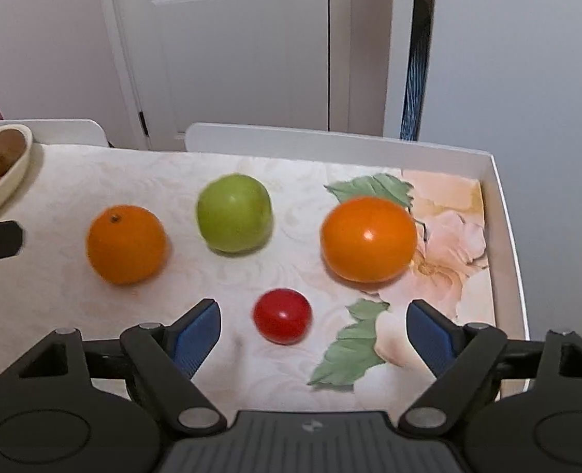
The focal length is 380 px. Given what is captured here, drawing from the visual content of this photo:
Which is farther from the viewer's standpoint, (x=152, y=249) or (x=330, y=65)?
(x=330, y=65)

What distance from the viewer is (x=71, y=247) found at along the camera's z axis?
0.289 meters

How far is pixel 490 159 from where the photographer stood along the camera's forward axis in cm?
27.8

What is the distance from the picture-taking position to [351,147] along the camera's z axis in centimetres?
31.6

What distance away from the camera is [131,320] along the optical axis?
9.37 inches

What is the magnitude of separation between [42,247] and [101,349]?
0.879 ft

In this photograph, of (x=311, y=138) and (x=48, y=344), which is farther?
(x=311, y=138)

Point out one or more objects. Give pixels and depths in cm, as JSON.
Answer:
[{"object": "green apple", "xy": [234, 212], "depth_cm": 24.7}, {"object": "floral cloth", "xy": [182, 186], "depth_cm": 33.4}, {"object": "cream bowl", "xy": [8, 186], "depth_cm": 32.5}, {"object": "small red tomato", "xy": [282, 316], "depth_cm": 21.2}]

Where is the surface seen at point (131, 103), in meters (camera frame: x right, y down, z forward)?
(-0.656, -0.531, 1.411)

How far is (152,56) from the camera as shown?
4.100ft

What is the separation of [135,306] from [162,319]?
2.5 cm

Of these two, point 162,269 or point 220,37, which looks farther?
point 220,37

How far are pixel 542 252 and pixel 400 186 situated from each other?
0.946 ft

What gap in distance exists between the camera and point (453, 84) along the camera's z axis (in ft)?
1.060

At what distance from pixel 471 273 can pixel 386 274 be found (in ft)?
0.232

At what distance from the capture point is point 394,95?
35.0 centimetres

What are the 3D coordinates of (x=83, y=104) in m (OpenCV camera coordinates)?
(-0.757, -0.463, 1.194)

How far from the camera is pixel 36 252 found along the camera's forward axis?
0.286 metres
